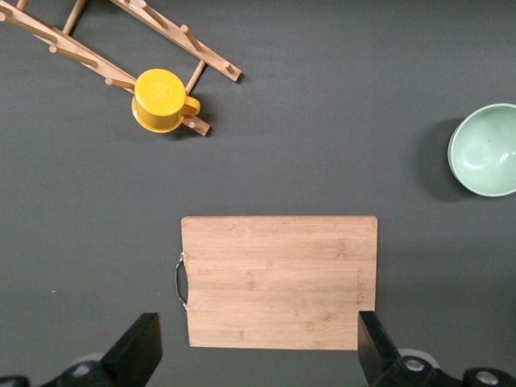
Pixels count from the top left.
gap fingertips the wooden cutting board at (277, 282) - 425 mm
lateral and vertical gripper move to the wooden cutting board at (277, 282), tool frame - right by 3 mm, then down by 107 mm
